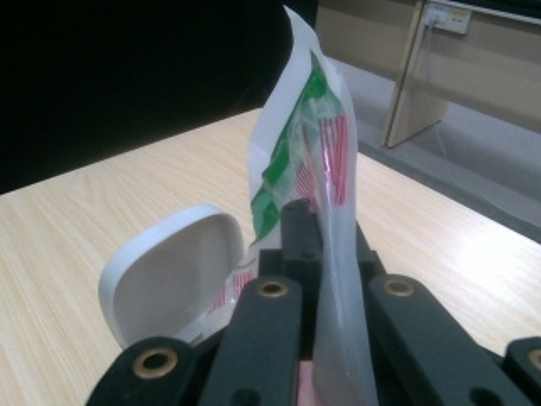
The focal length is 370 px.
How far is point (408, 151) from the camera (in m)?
1.96
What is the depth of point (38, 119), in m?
0.72
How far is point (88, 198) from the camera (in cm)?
44.0
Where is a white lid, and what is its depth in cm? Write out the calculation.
Location: (168, 269)
Edge pixels: (106, 319), (237, 229)
Span in pixels = sqrt((237 - 106)^2 + (319 - 229)^2) = 159 px
True span: about 7.2 cm
Distance from the camera = focal length * true span / span in pixels = 370 * 7.2 / 159 = 16.8 cm
